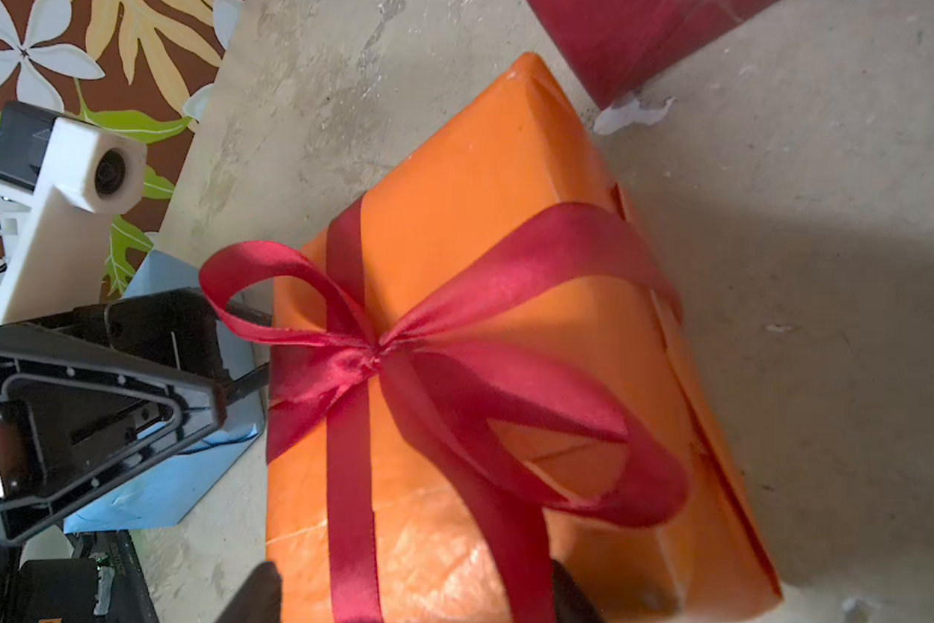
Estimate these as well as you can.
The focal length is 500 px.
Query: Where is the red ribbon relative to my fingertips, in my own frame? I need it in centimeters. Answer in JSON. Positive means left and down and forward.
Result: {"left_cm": -1.1, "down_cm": -2.4, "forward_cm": 2.9}
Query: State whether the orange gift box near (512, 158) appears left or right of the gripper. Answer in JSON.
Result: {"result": "right"}
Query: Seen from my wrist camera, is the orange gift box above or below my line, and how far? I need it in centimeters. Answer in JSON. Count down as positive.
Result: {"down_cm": -6.2}
